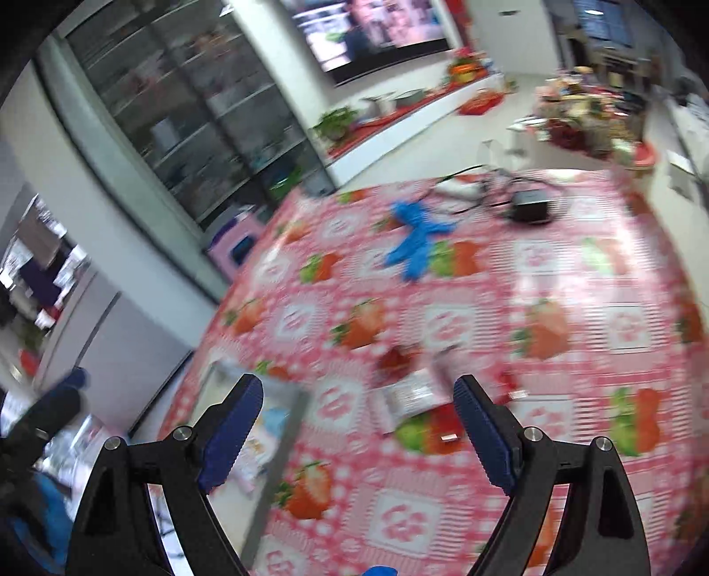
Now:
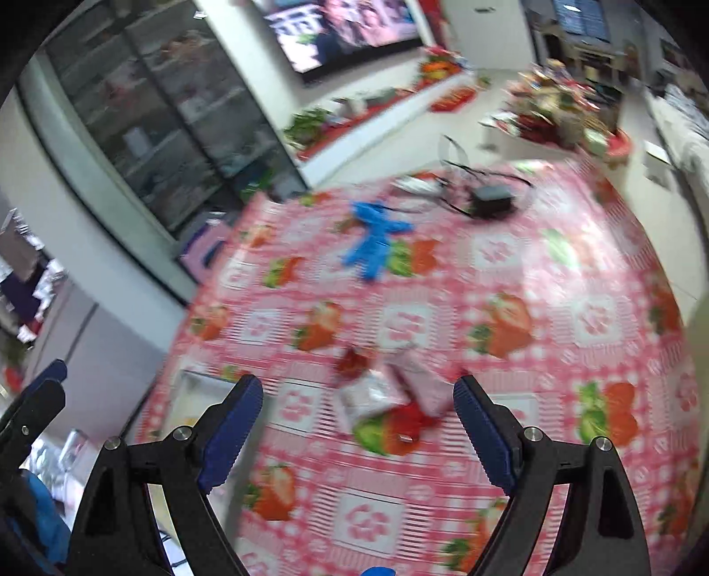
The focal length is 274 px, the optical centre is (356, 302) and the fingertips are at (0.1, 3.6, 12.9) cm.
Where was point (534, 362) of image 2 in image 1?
[570, 366]
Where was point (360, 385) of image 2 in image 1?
[403, 384]
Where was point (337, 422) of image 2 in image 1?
[378, 421]
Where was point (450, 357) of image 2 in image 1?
[493, 358]
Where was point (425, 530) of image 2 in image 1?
[462, 530]
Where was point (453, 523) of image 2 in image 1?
[491, 524]
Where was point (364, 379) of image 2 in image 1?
[406, 378]
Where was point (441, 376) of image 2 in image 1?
[483, 376]
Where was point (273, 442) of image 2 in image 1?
[308, 439]
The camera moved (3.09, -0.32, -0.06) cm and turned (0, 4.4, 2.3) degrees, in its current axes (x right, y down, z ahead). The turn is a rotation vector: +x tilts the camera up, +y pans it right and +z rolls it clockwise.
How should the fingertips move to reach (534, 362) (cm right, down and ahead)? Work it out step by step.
In image 1: (570, 366)
Lens distortion: too large to triangulate
Depth ≈ 25.3 cm
Right of the camera ≈ 19.7 cm
Down from the camera ≈ 6.7 cm
Offset = (right, down, depth) − fingertips = (19.7, 6.7, 25.3) − (0.1, 3.6, 12.9) = (19.6, 3.1, 12.4) cm
Between the fingers? no
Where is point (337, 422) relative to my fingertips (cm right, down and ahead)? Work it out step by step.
In image 1: (378, 421)
Lens distortion: too large to triangulate
Depth ≈ 30.2 cm
Right of the camera ≈ -2.3 cm
Down from the camera ≈ 14.3 cm
Offset = (right, down, depth) − fingertips = (-2.3, 14.3, 30.2) − (0.1, 3.6, 12.9) = (-2.4, 10.7, 17.3) cm
Between the fingers? no
